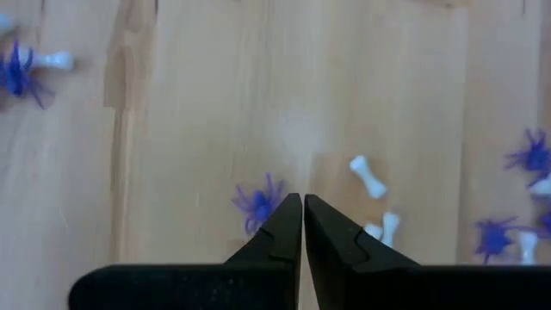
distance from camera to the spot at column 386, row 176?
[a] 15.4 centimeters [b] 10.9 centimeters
[a]
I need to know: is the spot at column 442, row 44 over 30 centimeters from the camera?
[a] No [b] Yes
[a]
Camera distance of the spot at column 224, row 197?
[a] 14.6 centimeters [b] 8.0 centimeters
[a]
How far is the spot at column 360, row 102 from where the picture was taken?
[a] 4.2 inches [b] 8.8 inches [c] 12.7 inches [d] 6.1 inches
[d]
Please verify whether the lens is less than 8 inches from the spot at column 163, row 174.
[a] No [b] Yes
[b]
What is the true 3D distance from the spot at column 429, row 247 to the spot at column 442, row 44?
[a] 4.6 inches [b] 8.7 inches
[a]
